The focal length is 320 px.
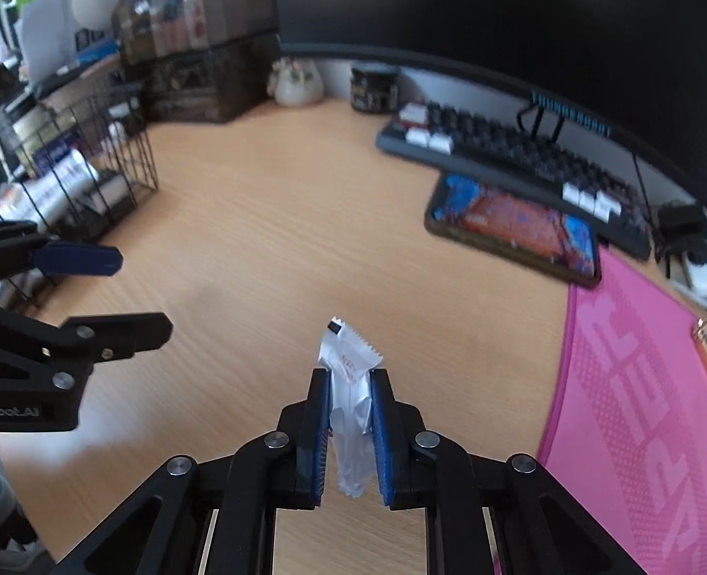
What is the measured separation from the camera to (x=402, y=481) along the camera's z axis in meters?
0.063

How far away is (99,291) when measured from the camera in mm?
198

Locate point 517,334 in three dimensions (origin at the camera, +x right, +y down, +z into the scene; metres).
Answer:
(0.103, 0.029, 0.179)

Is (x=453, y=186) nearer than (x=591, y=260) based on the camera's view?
No

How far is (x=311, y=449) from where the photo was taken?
0.237ft

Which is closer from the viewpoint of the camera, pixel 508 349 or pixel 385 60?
pixel 508 349

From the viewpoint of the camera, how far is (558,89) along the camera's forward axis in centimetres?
17.0

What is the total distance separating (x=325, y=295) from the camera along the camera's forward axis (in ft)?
0.647

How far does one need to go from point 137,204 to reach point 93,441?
0.234 m

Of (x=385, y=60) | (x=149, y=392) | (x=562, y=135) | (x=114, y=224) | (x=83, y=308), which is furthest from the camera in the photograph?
(x=562, y=135)

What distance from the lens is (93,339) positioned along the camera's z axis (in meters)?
0.085

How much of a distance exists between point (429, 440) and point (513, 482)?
0.026 meters

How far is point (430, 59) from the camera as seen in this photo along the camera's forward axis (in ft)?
0.674

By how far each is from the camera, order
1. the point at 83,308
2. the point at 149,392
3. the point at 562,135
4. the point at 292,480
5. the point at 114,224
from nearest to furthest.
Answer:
the point at 292,480
the point at 149,392
the point at 83,308
the point at 114,224
the point at 562,135

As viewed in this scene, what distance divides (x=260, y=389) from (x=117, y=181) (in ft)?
0.786

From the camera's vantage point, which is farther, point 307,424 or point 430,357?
point 430,357

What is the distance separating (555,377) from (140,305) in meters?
0.282

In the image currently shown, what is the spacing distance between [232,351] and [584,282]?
0.252 metres

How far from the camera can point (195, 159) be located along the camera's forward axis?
12.32 inches

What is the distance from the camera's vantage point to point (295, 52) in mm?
245

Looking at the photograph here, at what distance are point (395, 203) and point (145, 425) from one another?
0.242m

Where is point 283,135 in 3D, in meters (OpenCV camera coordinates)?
(-0.081, -0.179, 0.337)

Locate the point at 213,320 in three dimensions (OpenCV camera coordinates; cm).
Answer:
(-8.7, 2.0, 18.4)
